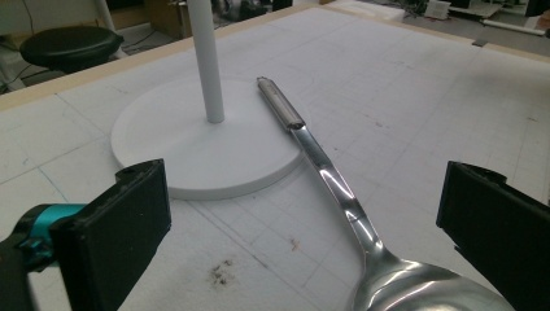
Who is nearer to the camera, the spot at <71, 22> or the spoon at pixel <337, 188>?
Answer:
The spoon at pixel <337, 188>.
Looking at this photo, is the spot at <520, 30> farther from the camera than the spot at <179, 100>? Write 1 for yes and 0 for no.
Answer:
1
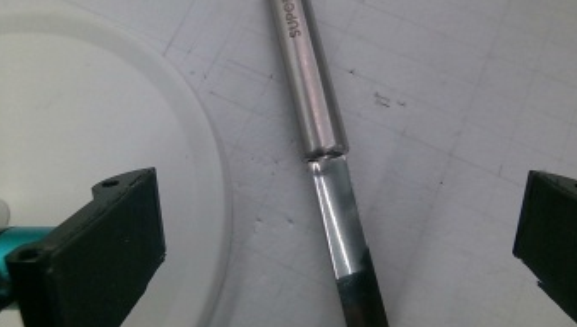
Who is nearer to the camera, the handle at pixel <315, 130> or the spot at <62, 298>?
Answer:
The spot at <62, 298>.
Looking at this photo, is the spot at <555, 268> farther from the camera than the spot at <315, 215>? Write 1 for yes and 0 for no.
Answer:
0
